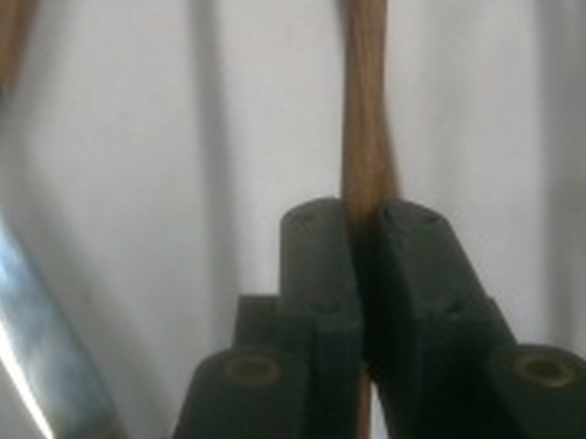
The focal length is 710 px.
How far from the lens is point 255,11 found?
15.2 cm

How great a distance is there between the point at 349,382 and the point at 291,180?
0.086 meters

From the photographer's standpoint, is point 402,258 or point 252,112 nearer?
point 402,258

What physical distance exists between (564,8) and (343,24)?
0.053m

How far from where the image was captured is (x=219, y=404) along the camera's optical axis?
0.064 metres

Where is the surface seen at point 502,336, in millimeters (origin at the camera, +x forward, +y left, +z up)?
(75, -22, -12)

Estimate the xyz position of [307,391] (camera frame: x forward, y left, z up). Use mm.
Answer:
(67, -1, -16)

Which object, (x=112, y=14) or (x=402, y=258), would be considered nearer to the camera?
(x=402, y=258)

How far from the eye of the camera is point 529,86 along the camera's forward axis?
16.4cm

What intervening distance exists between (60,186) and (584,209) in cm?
12.1

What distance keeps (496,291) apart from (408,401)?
0.098m

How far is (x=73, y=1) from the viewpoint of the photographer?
5.73 inches

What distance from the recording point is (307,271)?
84mm

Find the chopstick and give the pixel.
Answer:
(362,47)

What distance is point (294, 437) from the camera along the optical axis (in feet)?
0.196

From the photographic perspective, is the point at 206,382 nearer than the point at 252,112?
Yes

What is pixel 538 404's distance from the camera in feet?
0.209

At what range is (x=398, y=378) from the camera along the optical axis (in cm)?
8.0
